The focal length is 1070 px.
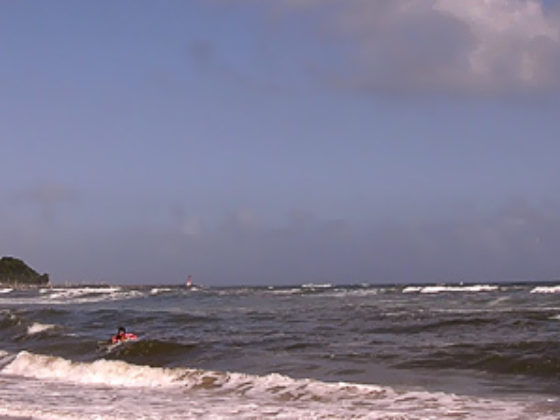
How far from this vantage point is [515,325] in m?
33.8

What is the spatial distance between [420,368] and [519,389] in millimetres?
3548

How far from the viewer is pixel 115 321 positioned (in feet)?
150

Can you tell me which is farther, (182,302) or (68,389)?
(182,302)

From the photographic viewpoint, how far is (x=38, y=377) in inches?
937

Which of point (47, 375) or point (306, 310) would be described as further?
point (306, 310)

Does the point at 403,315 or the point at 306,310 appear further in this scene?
the point at 306,310

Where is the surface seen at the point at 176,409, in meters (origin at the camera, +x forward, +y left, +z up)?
(17.37, 1.67, -3.17)

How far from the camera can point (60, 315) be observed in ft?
169

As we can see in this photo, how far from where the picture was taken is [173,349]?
27953 millimetres

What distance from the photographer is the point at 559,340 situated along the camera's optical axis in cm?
2726

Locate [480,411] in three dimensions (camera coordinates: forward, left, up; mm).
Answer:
(16138, -2846, -2866)

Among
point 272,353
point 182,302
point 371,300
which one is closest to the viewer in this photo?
point 272,353

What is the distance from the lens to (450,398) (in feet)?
57.6

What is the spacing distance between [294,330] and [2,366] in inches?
435

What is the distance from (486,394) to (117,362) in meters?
9.13

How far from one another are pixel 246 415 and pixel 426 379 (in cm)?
538

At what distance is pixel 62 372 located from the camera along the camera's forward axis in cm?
2410

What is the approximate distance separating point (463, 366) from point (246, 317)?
23.6 metres

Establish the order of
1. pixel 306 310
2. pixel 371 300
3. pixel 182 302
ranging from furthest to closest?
1. pixel 182 302
2. pixel 371 300
3. pixel 306 310

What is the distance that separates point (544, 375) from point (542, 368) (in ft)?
2.63

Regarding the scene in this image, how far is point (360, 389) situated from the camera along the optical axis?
1849 cm

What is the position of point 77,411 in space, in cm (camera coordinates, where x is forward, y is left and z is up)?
(1710, 323, -318)
